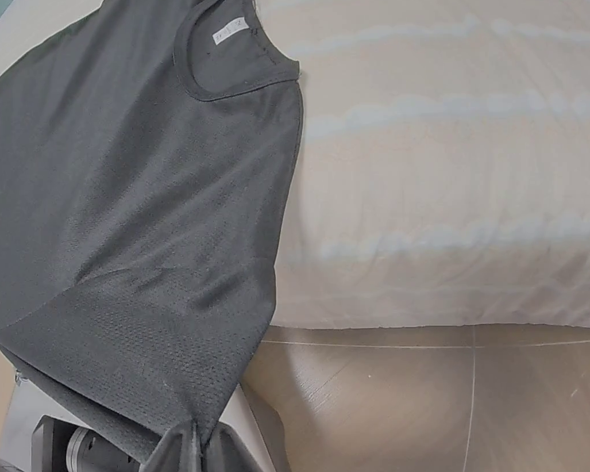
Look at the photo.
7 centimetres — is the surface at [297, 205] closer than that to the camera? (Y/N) N
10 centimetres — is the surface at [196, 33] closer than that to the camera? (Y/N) N
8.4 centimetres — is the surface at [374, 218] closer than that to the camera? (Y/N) N
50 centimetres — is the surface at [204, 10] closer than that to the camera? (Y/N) Y
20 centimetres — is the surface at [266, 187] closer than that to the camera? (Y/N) Y
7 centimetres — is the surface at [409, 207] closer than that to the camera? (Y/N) N
